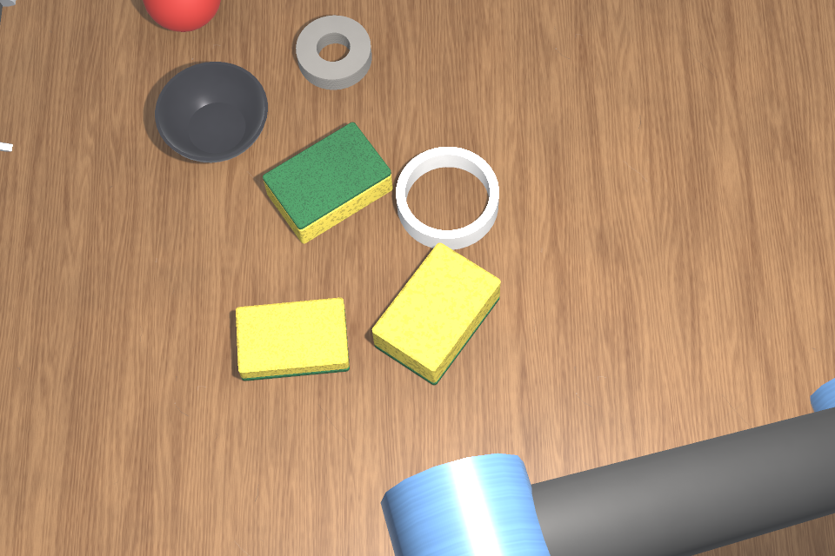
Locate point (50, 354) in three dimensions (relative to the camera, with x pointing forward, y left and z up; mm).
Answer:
(1348, 323, -67)

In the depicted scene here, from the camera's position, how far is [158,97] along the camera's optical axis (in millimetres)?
1407

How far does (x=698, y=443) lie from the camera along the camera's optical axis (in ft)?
3.357

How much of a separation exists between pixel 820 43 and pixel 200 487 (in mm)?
709

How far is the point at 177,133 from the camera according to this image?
1418mm

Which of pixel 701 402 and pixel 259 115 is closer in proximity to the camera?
pixel 701 402

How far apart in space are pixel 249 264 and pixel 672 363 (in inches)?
15.18

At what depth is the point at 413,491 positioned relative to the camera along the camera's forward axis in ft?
3.022

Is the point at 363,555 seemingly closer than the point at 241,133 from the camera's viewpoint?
Yes

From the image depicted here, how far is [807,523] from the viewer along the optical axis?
1268 millimetres

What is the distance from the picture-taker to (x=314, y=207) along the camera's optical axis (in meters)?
1.357

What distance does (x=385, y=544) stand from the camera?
50.05 inches

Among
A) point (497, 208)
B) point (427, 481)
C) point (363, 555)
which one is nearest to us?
point (427, 481)

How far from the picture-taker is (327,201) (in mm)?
1359

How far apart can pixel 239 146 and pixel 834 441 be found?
2.064ft

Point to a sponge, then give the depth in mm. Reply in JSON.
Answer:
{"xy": [291, 339], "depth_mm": 1321}

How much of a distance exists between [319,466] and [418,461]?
0.084 metres

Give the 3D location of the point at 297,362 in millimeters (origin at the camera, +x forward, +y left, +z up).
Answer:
(1312, 103, -73)
